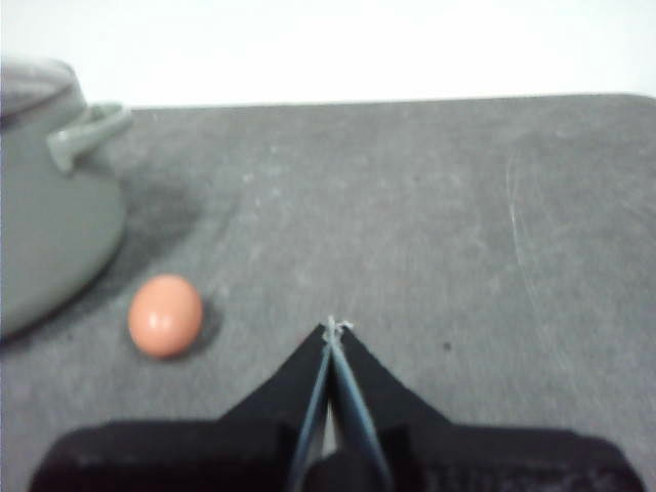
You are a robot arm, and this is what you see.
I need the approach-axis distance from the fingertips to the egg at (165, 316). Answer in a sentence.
The forward offset of the egg at (165, 316) from the gripper's fingertips along the gripper's pointing direction is 0.126 m.
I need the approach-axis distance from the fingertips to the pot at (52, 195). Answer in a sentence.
The forward offset of the pot at (52, 195) from the gripper's fingertips along the gripper's pointing direction is 0.166 m.
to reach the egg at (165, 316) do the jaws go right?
no
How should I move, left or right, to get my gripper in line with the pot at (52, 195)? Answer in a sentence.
Measured against the claw, the pot at (52, 195) lies left.
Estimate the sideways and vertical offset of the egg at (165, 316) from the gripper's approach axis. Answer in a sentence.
In the gripper frame, pointing the fingers straight at the egg at (165, 316) calls for a shift of 0.101 m left and 0.066 m down.
